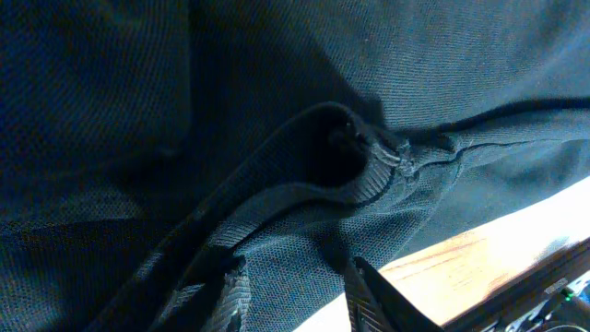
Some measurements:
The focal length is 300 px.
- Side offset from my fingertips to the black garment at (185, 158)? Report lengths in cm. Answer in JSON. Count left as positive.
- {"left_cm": 3.1}
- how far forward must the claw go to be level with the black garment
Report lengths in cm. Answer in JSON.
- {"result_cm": 0.8}
